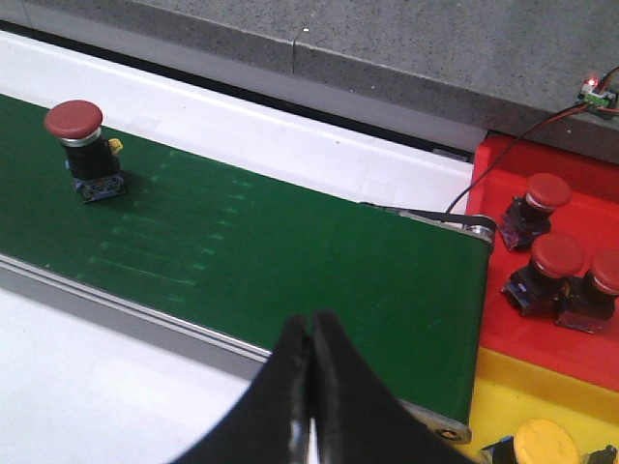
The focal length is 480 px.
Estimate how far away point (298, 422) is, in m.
0.071
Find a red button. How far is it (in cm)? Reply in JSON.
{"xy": [75, 118], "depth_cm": 33.3}
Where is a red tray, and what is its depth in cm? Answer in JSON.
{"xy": [585, 357], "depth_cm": 39.7}
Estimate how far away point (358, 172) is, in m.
0.516
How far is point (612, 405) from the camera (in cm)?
35.6
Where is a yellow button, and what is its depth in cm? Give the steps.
Position in the image: (540, 442)
Edges: (514, 441), (573, 441)
Size in pixels = 573 − 514 = 59 px
Physical size ≈ 3.5 cm
Depth = focal length × physical size / size in pixels = 480 × 3.5 / 59 = 28.5 cm
